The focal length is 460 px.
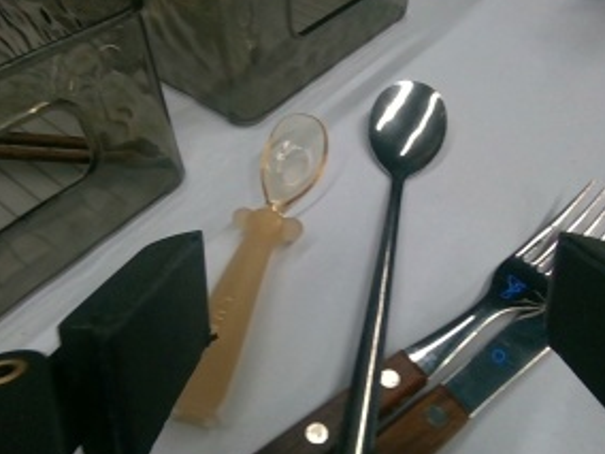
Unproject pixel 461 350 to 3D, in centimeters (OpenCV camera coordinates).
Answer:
(5.2, 4.1, 14.9)

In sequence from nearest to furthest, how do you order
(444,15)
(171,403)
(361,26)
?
1. (171,403)
2. (361,26)
3. (444,15)

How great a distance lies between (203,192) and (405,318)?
0.10 metres

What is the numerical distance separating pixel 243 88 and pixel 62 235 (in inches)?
3.80

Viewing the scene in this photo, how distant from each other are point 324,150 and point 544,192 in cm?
9.9

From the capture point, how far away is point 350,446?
12.3 cm

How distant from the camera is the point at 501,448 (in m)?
0.13

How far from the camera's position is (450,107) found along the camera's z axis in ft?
0.77

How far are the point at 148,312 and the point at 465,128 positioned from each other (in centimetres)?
19.4

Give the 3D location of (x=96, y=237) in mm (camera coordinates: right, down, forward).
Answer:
(-77, 4, 180)

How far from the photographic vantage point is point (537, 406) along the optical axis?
0.14 meters

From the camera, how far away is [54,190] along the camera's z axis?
20.1 cm

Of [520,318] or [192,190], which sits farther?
[192,190]

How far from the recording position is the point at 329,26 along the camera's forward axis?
231 millimetres

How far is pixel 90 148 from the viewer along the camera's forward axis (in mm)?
157

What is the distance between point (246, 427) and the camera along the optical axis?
0.460 ft

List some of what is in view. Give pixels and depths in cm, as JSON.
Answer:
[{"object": "amber plastic spoon", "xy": [252, 261], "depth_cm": 16.5}, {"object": "fork", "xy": [512, 286], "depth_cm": 16.3}, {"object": "steel spoon", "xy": [388, 250], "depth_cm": 17.3}]

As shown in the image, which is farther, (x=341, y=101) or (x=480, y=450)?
(x=341, y=101)
